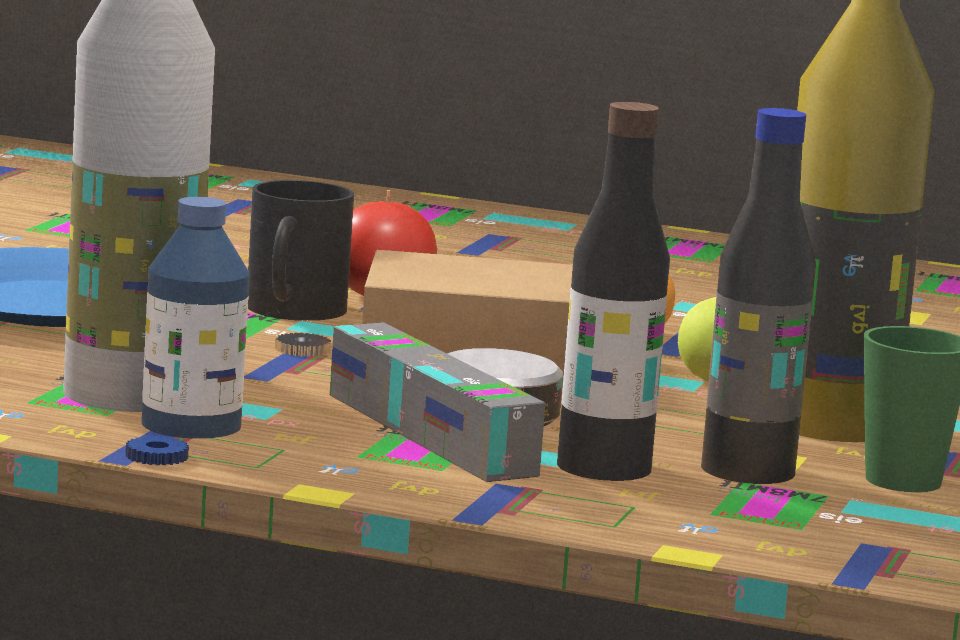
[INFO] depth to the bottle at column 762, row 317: 1.90 m
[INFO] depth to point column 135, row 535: 2.90 m
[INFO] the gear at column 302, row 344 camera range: 2.16 m
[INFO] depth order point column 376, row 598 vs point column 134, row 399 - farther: point column 376, row 598
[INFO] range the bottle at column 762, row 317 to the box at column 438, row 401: 0.21 m
